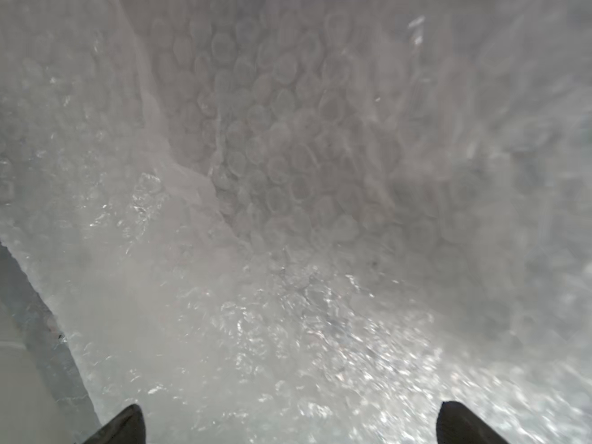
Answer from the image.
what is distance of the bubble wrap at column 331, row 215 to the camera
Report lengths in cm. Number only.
12.1
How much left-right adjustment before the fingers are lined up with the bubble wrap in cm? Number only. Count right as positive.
+1.6
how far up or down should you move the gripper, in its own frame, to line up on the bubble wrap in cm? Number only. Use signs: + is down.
-4.9
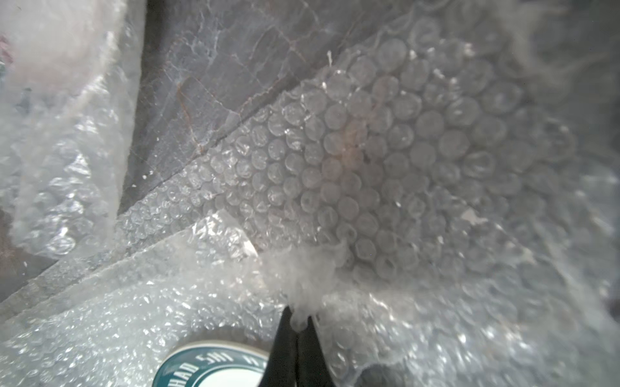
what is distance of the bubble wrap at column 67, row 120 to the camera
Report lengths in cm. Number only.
11.3
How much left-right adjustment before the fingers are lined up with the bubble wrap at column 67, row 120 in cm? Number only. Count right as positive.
-12.2
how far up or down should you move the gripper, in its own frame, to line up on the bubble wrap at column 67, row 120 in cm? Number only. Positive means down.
-7.0
